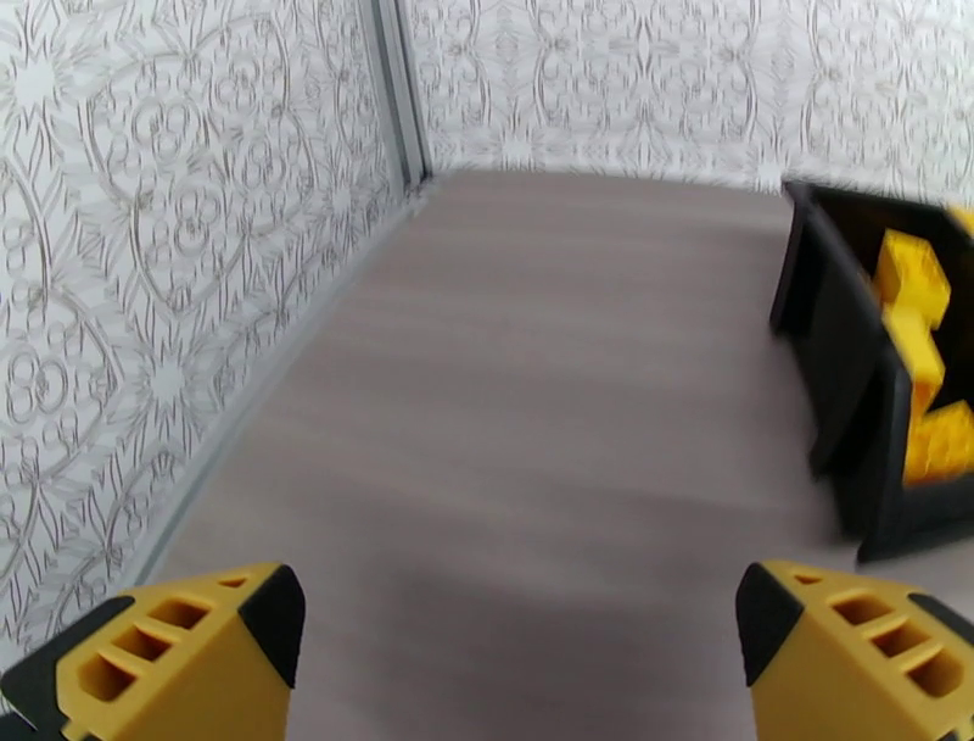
What's the remaining forward stroke to the yellow brick at 907,328? In cm, please. Answer in JSON.
=> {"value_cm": 10.6}
Is the yellow brick at 907,328 to the gripper's left or to its right? Answer in JSON.
=> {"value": "right"}
For alignment with the yellow brick at 907,328, how much vertical motion in the tool frame does the gripper need? In cm, please. Answer in JSON. Use signs: + is up.
=> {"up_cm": 1.6}
